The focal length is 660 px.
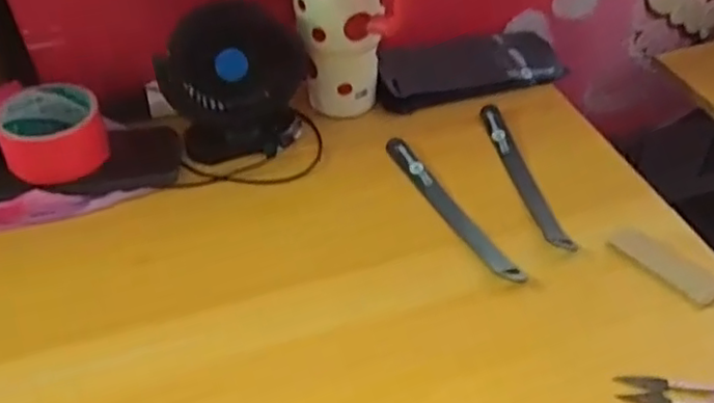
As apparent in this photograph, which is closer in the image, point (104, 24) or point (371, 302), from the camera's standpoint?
point (371, 302)

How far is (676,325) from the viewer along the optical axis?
48.5 cm

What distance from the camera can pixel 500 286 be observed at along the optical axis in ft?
1.688

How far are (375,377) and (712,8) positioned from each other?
64.7 centimetres

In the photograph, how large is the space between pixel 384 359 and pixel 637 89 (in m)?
0.728

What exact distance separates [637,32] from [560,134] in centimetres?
29.0

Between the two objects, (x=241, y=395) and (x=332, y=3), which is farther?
(x=332, y=3)

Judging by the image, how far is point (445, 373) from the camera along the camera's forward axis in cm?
51.2

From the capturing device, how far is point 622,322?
1.597 ft

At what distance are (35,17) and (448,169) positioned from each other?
41.3cm

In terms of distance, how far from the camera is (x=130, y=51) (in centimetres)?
66.1

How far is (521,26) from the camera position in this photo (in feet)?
2.473

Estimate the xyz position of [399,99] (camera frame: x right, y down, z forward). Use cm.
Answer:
(4.3, -10.5, 67.9)

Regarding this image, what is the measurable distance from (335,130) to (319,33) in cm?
10.0

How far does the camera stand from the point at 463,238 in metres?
0.550

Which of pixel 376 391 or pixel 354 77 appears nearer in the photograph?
pixel 376 391

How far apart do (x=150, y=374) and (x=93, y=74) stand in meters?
0.326

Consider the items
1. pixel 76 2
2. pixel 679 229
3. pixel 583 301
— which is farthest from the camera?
pixel 76 2

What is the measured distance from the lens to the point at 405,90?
67.8cm

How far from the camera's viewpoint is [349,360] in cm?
53.3

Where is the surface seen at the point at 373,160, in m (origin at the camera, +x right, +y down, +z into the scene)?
(0.015, -0.039, 0.622)

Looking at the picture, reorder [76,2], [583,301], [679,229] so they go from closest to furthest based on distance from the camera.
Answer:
[583,301] < [679,229] < [76,2]

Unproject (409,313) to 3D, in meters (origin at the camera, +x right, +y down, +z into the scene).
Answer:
(0.042, 0.090, 0.534)
